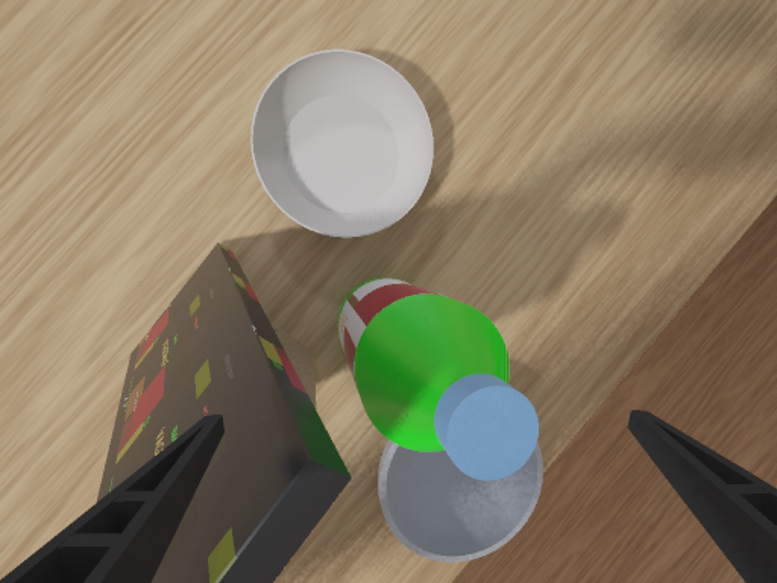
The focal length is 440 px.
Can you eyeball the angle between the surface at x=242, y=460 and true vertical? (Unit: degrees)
18

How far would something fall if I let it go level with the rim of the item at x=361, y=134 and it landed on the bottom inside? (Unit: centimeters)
2.8

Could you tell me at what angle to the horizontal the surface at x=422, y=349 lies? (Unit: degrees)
61

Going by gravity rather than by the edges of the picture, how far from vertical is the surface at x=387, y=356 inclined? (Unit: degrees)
29

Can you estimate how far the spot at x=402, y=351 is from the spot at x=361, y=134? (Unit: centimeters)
19.5

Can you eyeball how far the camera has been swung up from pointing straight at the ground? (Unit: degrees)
12

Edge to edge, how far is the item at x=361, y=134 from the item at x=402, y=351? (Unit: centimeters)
3.2

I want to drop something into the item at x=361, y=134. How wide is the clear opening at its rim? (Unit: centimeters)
11.5

